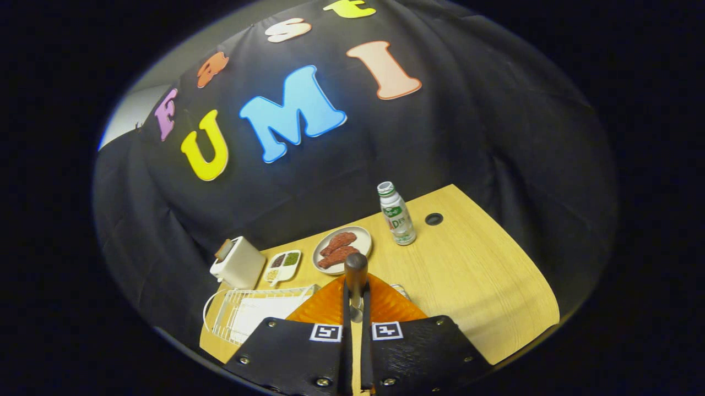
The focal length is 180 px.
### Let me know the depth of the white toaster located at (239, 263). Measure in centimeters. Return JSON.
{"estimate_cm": 53.0}

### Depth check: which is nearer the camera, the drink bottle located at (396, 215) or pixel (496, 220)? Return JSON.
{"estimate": "drink bottle located at (396, 215)"}

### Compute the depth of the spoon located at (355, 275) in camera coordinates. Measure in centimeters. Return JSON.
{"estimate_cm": 9.9}

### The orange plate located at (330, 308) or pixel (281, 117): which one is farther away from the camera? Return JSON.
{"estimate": "pixel (281, 117)"}

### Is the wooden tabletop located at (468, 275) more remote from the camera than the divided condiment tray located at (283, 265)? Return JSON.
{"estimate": false}

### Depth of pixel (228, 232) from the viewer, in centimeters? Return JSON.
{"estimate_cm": 75.5}

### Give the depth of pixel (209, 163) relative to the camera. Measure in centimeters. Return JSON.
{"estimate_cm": 57.8}

